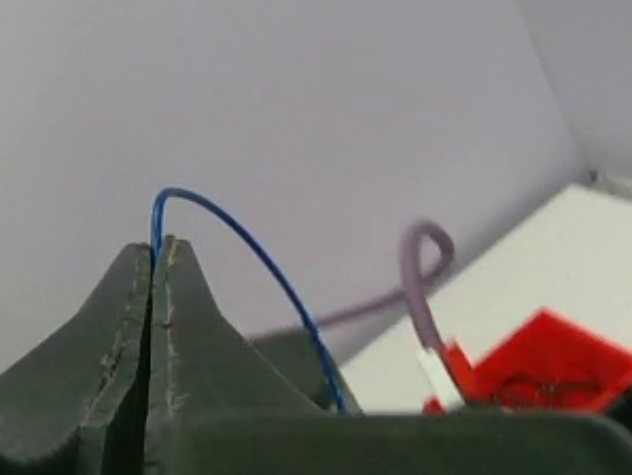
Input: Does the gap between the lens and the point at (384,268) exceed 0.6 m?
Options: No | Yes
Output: Yes
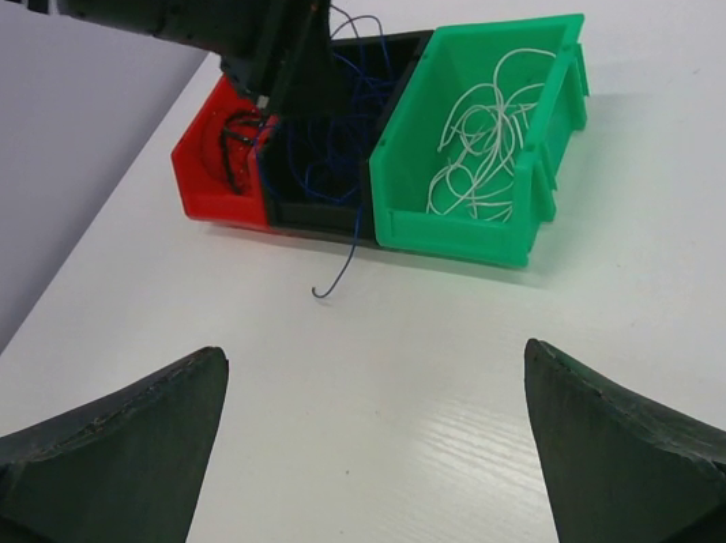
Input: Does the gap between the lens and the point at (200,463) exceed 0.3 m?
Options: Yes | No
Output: No
